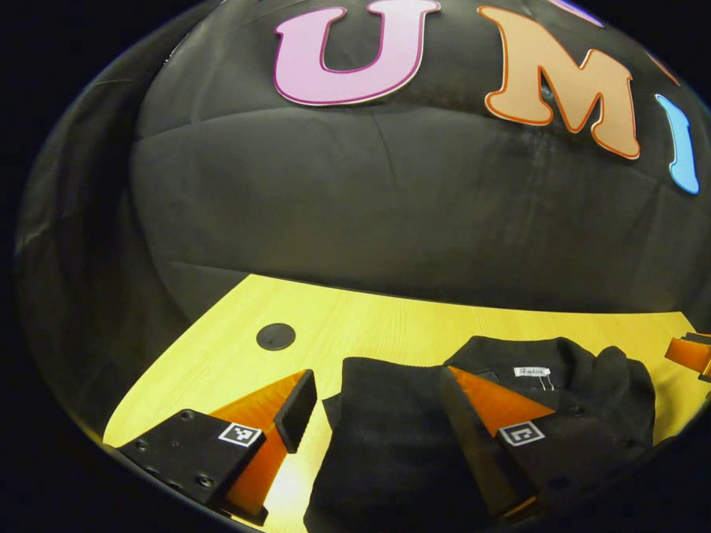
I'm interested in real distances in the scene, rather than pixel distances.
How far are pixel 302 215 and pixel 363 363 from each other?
0.270 metres

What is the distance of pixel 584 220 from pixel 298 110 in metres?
0.497

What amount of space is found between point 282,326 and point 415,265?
23.0 cm

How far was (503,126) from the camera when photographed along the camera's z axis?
0.252 meters

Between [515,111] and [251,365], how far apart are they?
507 mm

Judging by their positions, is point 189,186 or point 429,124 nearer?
point 429,124

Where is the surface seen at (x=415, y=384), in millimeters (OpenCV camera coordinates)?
(56, 134, 218)

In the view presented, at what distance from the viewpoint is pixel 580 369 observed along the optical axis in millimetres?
175

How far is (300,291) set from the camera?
1.269 ft

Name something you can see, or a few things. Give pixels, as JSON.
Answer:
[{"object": "garment", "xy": [383, 440]}]

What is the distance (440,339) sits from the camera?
29.5cm

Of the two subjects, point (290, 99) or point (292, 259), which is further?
point (292, 259)

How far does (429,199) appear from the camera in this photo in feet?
1.112

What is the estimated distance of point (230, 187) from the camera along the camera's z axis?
38.3cm

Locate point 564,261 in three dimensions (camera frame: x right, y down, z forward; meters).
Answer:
(0.341, -0.008, 0.302)

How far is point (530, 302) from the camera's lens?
357 mm

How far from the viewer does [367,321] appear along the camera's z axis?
327mm

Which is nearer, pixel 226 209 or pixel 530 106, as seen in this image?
pixel 530 106
